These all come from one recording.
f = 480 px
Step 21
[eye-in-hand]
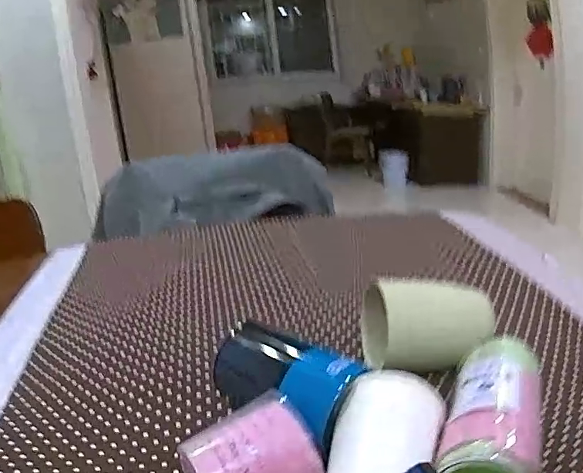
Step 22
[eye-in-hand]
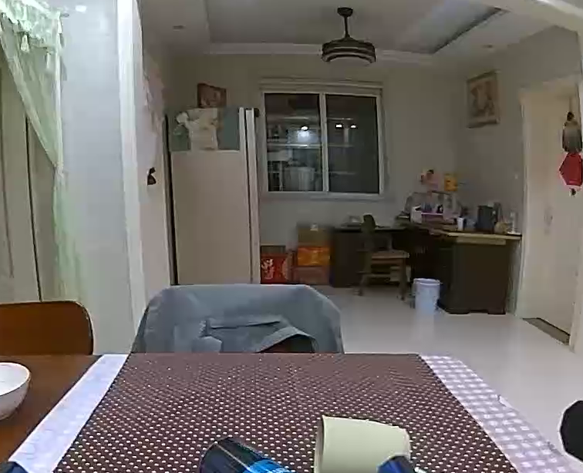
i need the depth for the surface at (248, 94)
510.0cm.
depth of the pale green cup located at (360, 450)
47.7cm.
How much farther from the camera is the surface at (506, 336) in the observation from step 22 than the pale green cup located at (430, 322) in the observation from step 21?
304.0cm.
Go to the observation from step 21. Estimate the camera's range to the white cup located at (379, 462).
22.6cm.
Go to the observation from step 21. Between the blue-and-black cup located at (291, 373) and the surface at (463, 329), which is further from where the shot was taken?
The surface at (463, 329).
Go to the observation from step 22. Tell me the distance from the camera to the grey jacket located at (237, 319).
116.4cm.
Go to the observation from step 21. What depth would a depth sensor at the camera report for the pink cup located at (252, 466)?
23.0cm.
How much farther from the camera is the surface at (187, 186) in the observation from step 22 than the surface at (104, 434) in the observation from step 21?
368.1cm.
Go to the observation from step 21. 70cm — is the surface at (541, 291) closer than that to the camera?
Yes.
